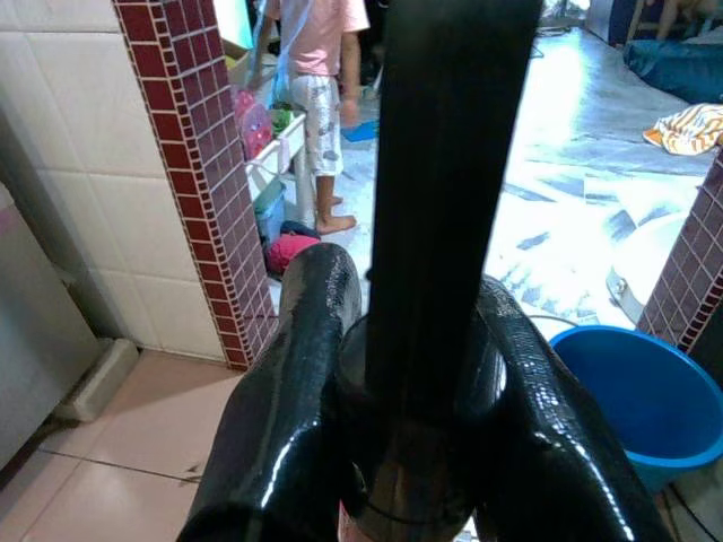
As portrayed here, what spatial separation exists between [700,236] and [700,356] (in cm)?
22.1

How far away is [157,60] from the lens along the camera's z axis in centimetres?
66.3

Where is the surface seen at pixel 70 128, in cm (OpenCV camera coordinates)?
(-50.3, -24.1, 78.1)

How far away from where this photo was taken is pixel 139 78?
68.5 centimetres

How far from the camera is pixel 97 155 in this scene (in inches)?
31.64

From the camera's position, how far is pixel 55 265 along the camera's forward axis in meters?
1.028

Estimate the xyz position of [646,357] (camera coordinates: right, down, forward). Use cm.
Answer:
(49.5, 15.5, 81.7)

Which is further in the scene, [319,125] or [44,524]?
[319,125]

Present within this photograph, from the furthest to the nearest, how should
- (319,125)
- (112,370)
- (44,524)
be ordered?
(319,125) > (112,370) > (44,524)

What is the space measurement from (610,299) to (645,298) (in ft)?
0.394

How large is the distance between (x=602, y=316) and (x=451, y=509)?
1.287 m

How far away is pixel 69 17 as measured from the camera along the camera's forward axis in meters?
0.653

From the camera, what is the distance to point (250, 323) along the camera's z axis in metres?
1.042

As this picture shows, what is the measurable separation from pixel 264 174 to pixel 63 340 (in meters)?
0.562

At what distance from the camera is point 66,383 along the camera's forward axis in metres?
0.937

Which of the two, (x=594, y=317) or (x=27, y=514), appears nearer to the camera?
(x=27, y=514)

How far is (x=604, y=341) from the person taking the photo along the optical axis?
2.750ft

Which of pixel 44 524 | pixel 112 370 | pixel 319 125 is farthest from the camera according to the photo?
pixel 319 125

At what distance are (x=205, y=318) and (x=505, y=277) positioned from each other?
0.837 meters

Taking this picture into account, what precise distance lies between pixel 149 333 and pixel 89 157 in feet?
1.518

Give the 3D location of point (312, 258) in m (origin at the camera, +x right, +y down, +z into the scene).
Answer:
(-0.011, -0.002, 0.093)

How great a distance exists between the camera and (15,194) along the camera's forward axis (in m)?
0.913

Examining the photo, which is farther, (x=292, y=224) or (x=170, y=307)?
(x=292, y=224)
